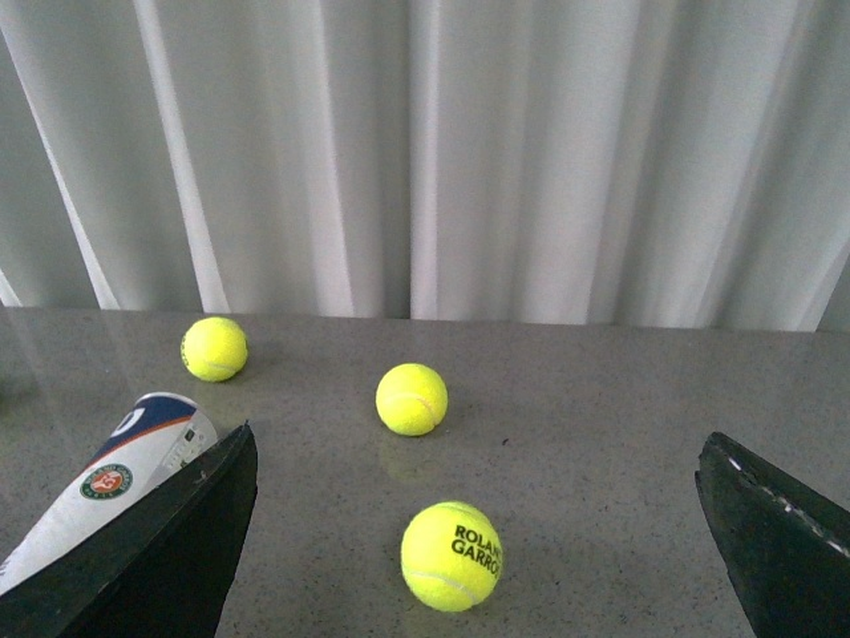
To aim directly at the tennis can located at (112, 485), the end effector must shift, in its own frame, down.
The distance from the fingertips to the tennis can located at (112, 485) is 13.9 inches.
